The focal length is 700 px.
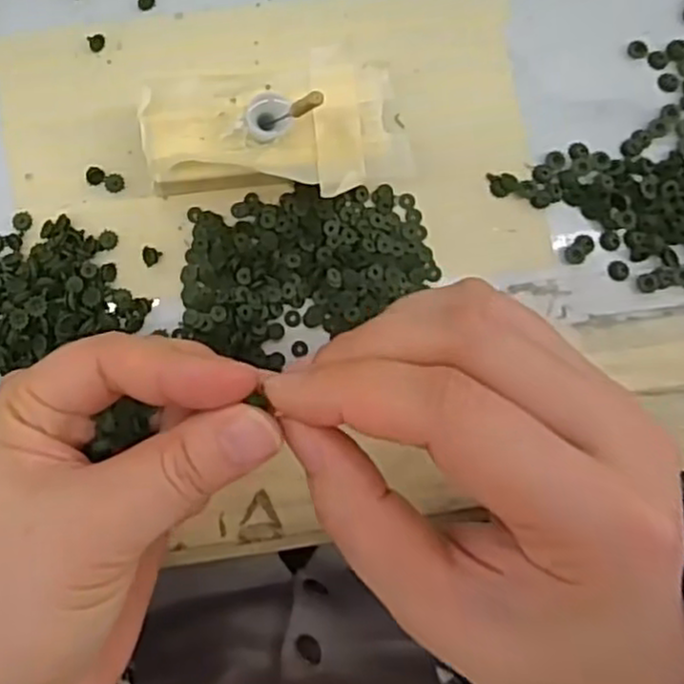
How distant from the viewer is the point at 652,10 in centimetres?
28.7

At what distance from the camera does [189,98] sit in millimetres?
219

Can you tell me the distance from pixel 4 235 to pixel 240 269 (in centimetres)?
8.9

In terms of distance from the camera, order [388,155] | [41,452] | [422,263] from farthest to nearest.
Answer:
[422,263] > [388,155] > [41,452]

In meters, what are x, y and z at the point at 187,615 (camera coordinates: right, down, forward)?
(-0.072, 0.117, 0.340)

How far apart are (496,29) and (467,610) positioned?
0.658 ft

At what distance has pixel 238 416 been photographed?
0.620ft

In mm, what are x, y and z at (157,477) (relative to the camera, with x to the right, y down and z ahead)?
(-48, 34, 187)

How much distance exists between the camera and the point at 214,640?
331 mm

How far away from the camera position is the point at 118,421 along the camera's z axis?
0.209 m

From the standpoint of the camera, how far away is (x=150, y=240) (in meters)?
0.251

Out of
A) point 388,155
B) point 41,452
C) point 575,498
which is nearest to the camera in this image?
point 575,498

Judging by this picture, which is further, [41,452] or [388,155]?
[388,155]

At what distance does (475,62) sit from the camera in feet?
0.900

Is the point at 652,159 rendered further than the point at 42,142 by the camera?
Yes

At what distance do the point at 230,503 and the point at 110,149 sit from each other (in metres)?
0.135

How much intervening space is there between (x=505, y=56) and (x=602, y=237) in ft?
0.247

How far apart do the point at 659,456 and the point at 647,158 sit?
142 mm

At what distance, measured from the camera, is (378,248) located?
0.266 meters

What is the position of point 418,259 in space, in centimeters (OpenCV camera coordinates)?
(2.6, -3.2, 27.2)

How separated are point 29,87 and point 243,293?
11.4 cm

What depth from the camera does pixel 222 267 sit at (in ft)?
0.836

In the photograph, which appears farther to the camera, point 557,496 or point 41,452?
point 41,452
